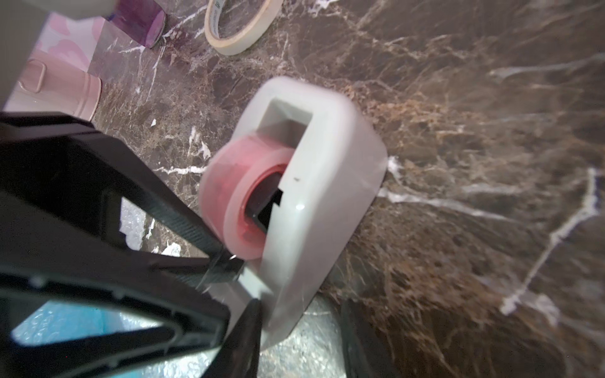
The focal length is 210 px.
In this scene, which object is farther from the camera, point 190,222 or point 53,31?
point 53,31

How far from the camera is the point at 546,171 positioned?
78mm

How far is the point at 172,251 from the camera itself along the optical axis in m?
0.184

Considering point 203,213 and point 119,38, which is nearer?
point 203,213

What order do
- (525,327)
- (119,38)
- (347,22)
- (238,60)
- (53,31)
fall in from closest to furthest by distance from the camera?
1. (525,327)
2. (347,22)
3. (238,60)
4. (119,38)
5. (53,31)

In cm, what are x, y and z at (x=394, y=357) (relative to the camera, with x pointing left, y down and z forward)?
(-4.1, 6.8, 9.1)

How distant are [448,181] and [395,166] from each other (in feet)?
0.074

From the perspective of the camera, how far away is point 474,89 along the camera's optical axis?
93 millimetres

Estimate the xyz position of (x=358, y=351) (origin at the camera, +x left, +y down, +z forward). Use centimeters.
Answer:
(-1.9, 4.9, 6.8)

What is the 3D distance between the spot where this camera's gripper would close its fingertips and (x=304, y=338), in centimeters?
2.9

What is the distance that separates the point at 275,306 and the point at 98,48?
23.90 inches

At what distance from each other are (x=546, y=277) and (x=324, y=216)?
0.261 feet

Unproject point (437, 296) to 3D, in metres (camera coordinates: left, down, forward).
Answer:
(-0.057, 0.041, 0.088)

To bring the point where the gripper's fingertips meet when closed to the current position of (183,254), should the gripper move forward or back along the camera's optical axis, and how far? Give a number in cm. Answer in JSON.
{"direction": "forward", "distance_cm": 8.1}

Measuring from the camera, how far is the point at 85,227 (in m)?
0.089

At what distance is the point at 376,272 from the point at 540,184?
0.226 feet

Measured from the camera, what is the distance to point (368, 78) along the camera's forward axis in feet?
0.393

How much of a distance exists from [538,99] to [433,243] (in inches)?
2.58

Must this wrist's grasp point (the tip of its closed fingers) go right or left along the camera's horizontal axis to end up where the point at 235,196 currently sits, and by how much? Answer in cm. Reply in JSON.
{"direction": "left", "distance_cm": 2.3}

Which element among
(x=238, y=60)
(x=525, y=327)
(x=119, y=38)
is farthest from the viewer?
(x=119, y=38)

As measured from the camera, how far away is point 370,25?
0.125 meters

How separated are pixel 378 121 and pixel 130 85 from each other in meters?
0.357

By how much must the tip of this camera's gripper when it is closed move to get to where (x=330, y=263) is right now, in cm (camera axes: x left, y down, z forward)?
(-1.4, -1.6, 1.0)

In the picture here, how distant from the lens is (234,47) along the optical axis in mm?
181

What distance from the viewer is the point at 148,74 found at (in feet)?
0.909

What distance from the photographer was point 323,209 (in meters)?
0.077
